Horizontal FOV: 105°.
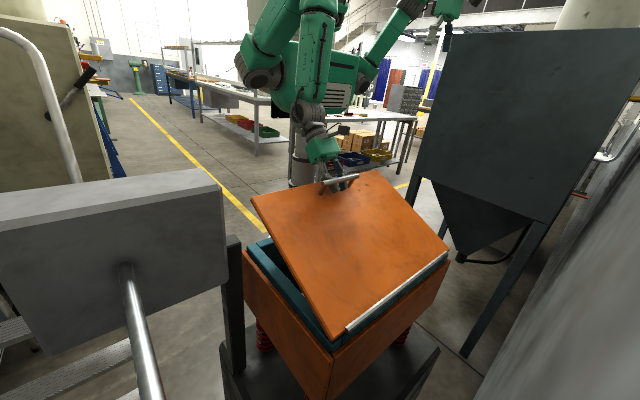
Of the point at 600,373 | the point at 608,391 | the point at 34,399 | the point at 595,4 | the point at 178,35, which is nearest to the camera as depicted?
the point at 608,391

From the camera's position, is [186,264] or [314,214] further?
[314,214]

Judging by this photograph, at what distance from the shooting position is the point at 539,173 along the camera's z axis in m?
0.941

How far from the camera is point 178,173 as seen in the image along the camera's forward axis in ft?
1.399

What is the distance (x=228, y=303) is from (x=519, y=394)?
1.953ft

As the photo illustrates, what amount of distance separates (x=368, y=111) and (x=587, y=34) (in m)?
2.871

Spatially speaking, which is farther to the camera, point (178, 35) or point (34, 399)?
point (178, 35)

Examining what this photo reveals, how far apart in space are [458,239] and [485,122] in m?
0.780

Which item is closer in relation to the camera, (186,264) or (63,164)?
(186,264)

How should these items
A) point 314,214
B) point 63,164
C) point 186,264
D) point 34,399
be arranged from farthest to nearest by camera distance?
point 63,164 → point 34,399 → point 314,214 → point 186,264

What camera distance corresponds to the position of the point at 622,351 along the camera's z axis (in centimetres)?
21.7

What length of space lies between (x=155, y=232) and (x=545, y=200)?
1.248 m

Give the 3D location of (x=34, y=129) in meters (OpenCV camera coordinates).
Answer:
(-1.215, -0.300, 1.052)

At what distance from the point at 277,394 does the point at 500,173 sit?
1140 mm

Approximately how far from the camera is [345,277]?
0.488 meters

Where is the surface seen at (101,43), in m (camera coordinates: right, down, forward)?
(-6.959, -4.984, 7.873)

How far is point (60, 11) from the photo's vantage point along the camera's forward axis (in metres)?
7.202

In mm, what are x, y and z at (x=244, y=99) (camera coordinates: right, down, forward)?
(-1184, -1576, 3875)

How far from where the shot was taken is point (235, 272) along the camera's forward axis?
53.9 centimetres

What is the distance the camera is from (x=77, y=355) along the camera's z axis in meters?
1.149

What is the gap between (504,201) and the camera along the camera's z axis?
1046mm

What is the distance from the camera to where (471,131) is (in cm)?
108.4

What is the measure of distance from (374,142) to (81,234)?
164.31 inches
